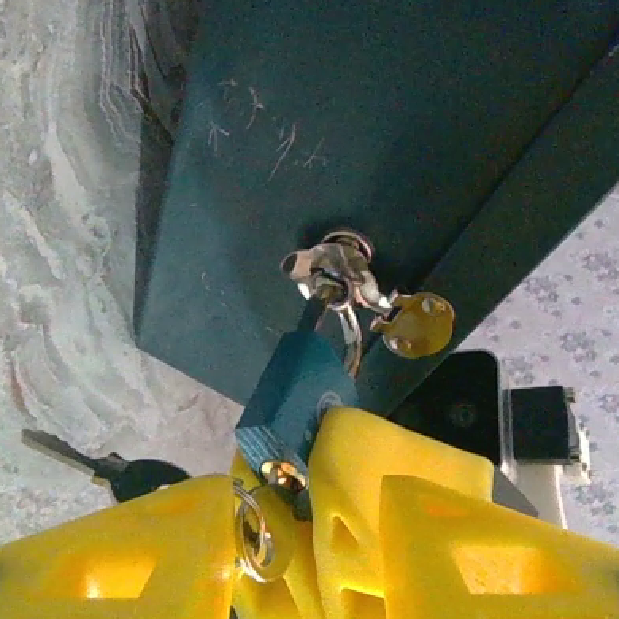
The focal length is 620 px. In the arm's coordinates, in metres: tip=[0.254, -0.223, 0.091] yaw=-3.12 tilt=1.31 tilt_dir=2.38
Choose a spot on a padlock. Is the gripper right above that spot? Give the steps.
Padlock: pixel (294, 389)
Spot straight below the gripper: (299, 505)
Gap right in the picture ≈ 0.015 m
Gap up in the picture ≈ 0.001 m
Picture right, in the arm's axes = (cos(yaw), sin(yaw)) = (cos(-3.12), sin(-3.12)) = (-1.000, -0.022)
Picture up, in the arm's axes = (-sin(yaw), cos(yaw)) = (0.022, -1.000)
Move = gap right × picture right + gap up × picture up = 0.015 × (-1.000, -0.022) + 0.001 × (0.022, -1.000) = (-0.015, -0.001) m
New position = tip + move = (0.254, -0.223) + (-0.015, -0.001) = (0.239, -0.224) m
Distance to move = √((-0.015)² + (-0.001)²) = 0.015 m
Lined up (within 0.02 m)? 0.015 < 0.02, so yes
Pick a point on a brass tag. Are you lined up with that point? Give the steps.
Brass tag: pixel (418, 322)
Spot straight below the gripper: (299, 505)
Gap right in the picture ≈ 0.041 m
Gap up in the picture ≈ -0.023 m (measured in the arm's xy plane; from this camera angle, the point appears above the landing spot)
Picture right, in the arm's axes = (cos(yaw), sin(yaw)) = (cos(-3.12), sin(-3.12)) = (-1.000, -0.022)
Picture up, in the arm's axes = (-sin(yaw), cos(yaw)) = (0.022, -1.000)
Move = gap right × picture right + gap up × picture up = 0.041 × (-1.000, -0.022) + (-0.023) × (0.022, -1.000) = (-0.042, 0.022) m
New position = tip + move = (0.254, -0.223) + (-0.042, 0.022) = (0.212, -0.201) m
Distance to move = √((-0.042)² + 0.022²) = 0.047 m
Lined up (within 0.02 m)? 0.047 ≥ 0.02, so no
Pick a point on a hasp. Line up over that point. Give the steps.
Hasp: pixel (330, 262)
Spot straight below the gripper: (299, 505)
Gap right in the picture ≈ 0.045 m
Gap up in the picture ≈ -0.015 m (measured in the arm's xy plane; from this camera angle, the point appears above the landing spot)
Picture right, in the arm's axes = (cos(yaw), sin(yaw)) = (cos(-3.12), sin(-3.12)) = (-1.000, -0.022)
Picture up, in the arm's axes = (-sin(yaw), cos(yaw)) = (0.022, -1.000)
Move = gap right × picture right + gap up × picture up = 0.045 × (-1.000, -0.022) + (-0.015) × (0.022, -1.000) = (-0.045, 0.014) m
New position = tip + move = (0.254, -0.223) + (-0.045, 0.014) = (0.209, -0.209) m
Distance to move = √((-0.045)² + 0.014²) = 0.047 m
Lined up before the move (within 0.02 m)? 0.047 ≥ 0.02, so no
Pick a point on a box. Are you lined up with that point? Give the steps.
Box: pixel (418, 69)
Spot straight below the gripper: (299, 505)
Gap right in the picture ≈ 0.065 m
Gap up in the picture ≈ 0.020 m
Picture right, in the arm's axes = (cos(yaw), sin(yaw)) = (cos(-3.12), sin(-3.12)) = (-1.000, -0.022)
Picture up, in the arm's axes = (-sin(yaw), cos(yaw)) = (0.022, -1.000)
Move = gap right × picture right + gap up × picture up = 0.065 × (-1.000, -0.022) + 0.020 × (0.022, -1.000) = (-0.065, -0.021) m
New position = tip + move = (0.254, -0.223) + (-0.065, -0.021) = (0.189, -0.244) m
Distance to move = √((-0.065)² + (-0.021)²) = 0.068 m
Lined up (within 0.02 m)? 0.068 ≥ 0.02, so no
